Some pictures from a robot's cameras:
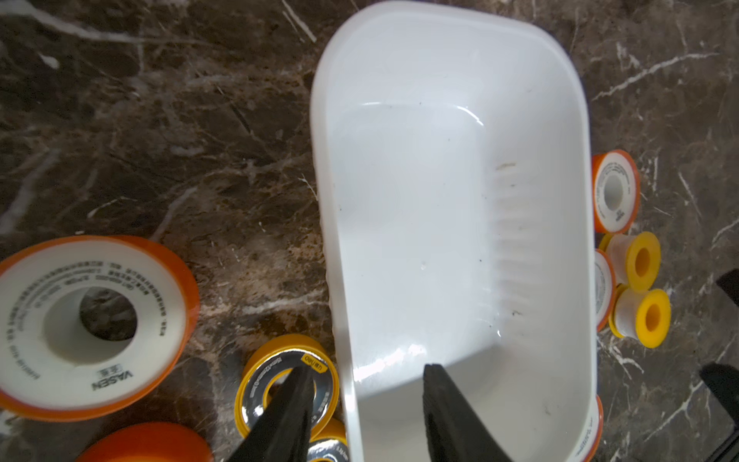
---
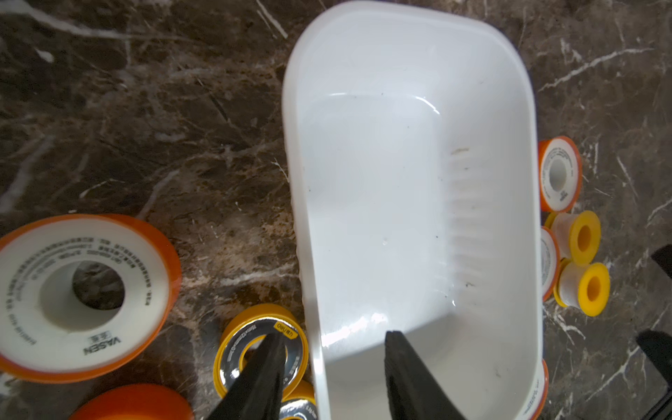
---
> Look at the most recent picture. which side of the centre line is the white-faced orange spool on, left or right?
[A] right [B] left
B
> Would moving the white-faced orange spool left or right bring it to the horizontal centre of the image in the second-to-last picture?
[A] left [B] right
B
